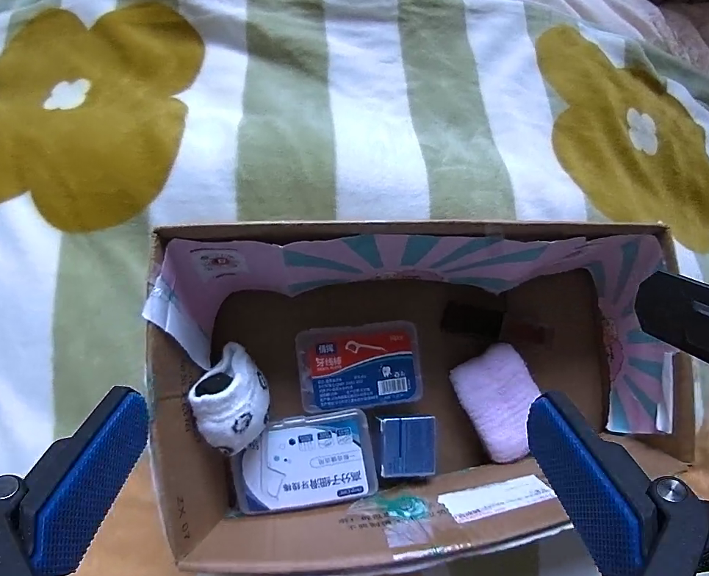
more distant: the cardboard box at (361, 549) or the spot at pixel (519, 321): spot at pixel (519, 321)
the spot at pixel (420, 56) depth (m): 0.38
